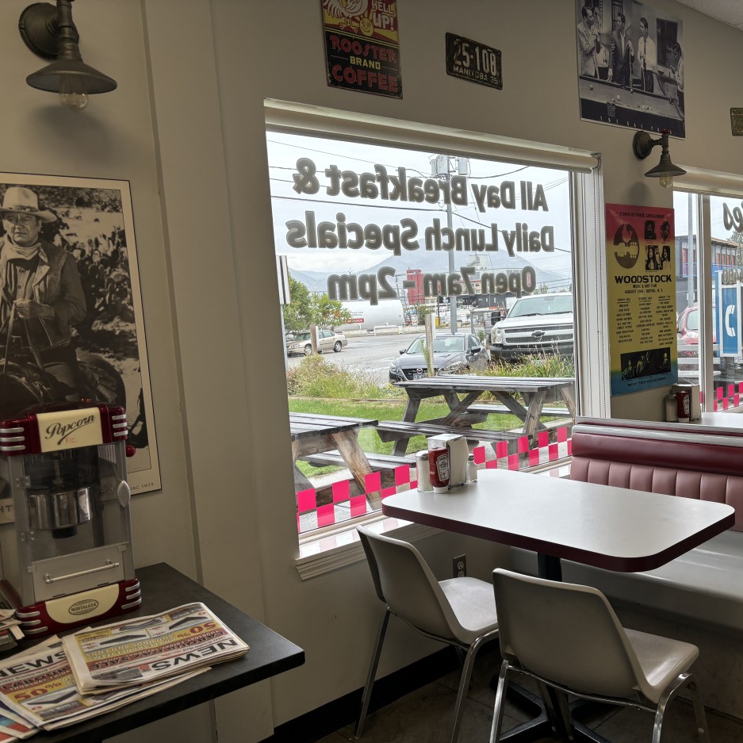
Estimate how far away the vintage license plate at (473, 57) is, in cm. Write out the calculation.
Edges: (445, 34), (502, 88)
Real size ≈ 33.4 cm
Size in the image = √((502 - 445)² + (88 - 34)²) = 79 px
Focal length ≈ 750 px
Depth = focal length · real size / size in the image = 750 · 33.4 / 79 = 317.1 cm
